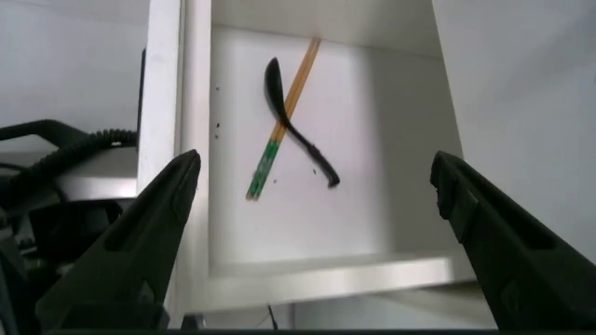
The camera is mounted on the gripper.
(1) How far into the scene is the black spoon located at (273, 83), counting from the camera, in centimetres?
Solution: ~37.5 centimetres
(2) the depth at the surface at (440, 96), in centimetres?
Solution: ~41.6 centimetres
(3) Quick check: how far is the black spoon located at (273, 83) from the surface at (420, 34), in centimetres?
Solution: ~21.0 centimetres
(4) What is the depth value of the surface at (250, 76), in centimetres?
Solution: ~38.4 centimetres
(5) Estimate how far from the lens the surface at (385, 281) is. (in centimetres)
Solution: ~18.8 centimetres
